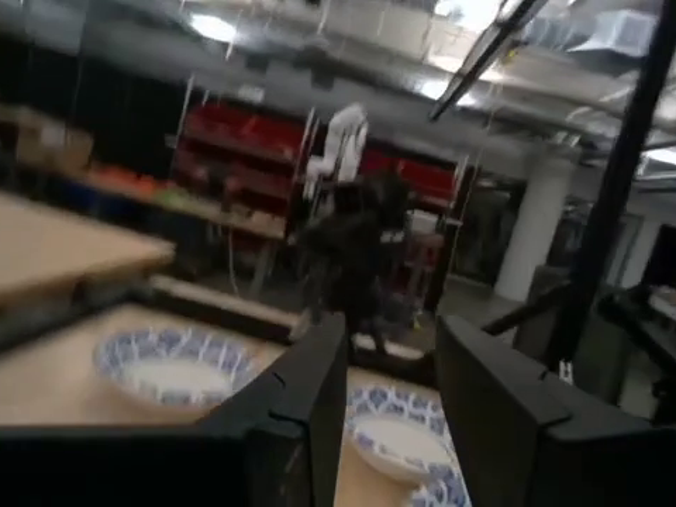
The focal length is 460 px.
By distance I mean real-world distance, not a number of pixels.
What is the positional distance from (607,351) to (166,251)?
170.5cm

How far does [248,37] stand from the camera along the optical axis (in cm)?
443.9

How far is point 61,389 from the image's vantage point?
49.7 centimetres

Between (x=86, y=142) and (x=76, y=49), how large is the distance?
4.484 feet

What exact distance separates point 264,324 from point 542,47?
3.813 m

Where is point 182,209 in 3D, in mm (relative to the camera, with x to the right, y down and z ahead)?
(-962, -275, 2879)

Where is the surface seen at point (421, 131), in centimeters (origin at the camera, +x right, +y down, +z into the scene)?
(90.7, -131.2, 488.6)

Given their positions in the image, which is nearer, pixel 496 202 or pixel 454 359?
pixel 454 359

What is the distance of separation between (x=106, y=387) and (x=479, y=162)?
4879 millimetres

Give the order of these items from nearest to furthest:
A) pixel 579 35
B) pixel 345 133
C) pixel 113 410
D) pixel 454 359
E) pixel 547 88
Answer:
pixel 454 359 < pixel 113 410 < pixel 345 133 < pixel 579 35 < pixel 547 88

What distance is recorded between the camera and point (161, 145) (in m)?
4.043

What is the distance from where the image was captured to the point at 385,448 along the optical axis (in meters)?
0.467

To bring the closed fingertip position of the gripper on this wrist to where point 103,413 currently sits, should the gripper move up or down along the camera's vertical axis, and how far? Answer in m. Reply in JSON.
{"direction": "down", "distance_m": 0.145}

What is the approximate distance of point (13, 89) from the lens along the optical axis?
3559 millimetres

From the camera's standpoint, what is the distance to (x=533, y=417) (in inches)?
2.40

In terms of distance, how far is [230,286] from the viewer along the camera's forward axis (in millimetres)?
3922

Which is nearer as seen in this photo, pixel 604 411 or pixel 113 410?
pixel 604 411

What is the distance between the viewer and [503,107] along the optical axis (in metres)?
4.608

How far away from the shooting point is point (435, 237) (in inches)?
109.37

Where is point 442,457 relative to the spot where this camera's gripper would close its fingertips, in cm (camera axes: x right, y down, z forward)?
(11.1, 22.4, 42.9)

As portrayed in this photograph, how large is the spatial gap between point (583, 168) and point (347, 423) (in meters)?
5.200

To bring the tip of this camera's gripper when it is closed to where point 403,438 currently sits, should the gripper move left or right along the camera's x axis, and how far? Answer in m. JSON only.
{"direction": "right", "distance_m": 0.067}

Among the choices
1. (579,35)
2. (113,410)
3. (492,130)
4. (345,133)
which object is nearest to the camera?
(113,410)

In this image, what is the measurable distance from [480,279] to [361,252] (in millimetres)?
4692

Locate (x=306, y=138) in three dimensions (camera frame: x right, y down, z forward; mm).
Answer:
(-305, -1128, 4513)

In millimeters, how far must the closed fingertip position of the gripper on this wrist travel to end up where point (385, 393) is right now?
542

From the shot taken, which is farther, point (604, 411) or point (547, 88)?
point (547, 88)
